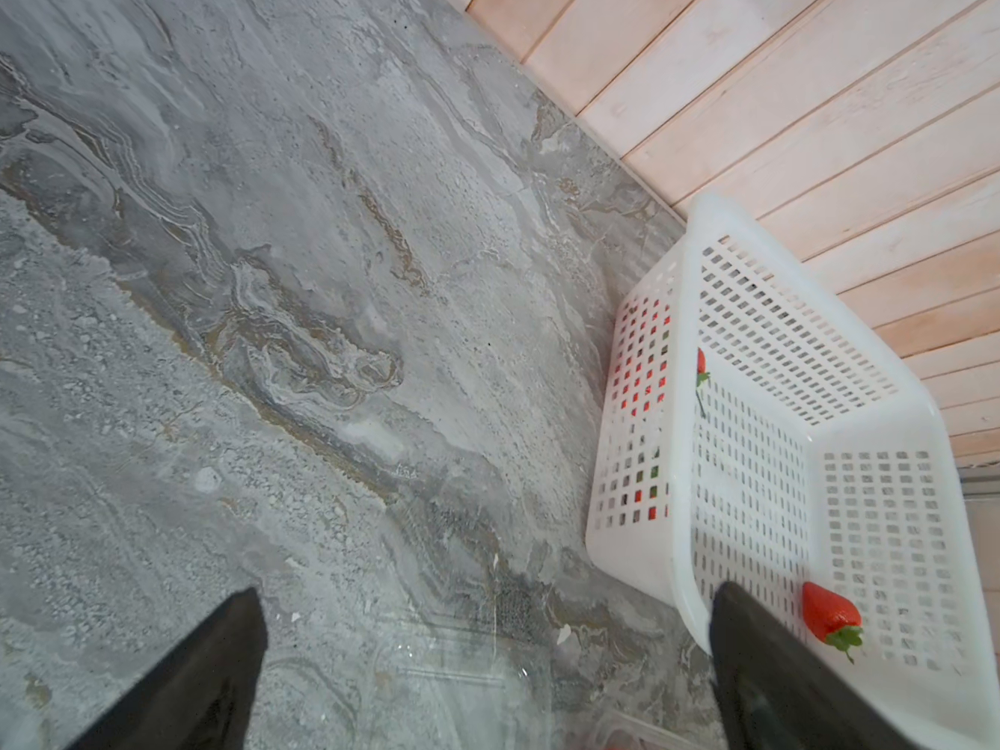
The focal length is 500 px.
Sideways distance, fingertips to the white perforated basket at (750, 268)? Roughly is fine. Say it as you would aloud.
right: nineteen centimetres

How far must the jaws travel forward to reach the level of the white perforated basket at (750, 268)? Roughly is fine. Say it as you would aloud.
twenty-eight centimetres

